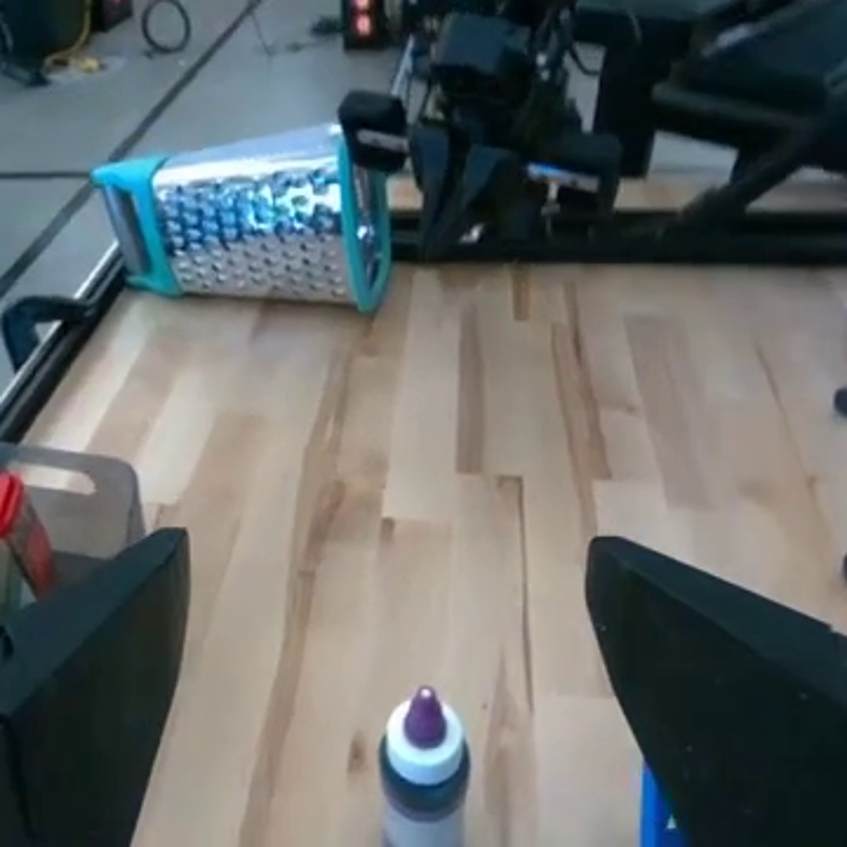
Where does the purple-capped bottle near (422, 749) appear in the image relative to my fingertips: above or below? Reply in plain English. In the image, the purple-capped bottle near (422, 749) is below the fingertips.
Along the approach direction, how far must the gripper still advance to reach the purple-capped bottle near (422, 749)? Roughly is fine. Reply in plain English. Counting only the direction the gripper points, the purple-capped bottle near (422, 749) is ahead of the jaw tips by 12 centimetres.
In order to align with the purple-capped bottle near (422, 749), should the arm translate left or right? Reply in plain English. For alignment with the purple-capped bottle near (422, 749), the direction of travel is right.
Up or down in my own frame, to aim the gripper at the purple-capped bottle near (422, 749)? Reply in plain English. For pointing at the purple-capped bottle near (422, 749), the required vertical shift in the tool frame is down.
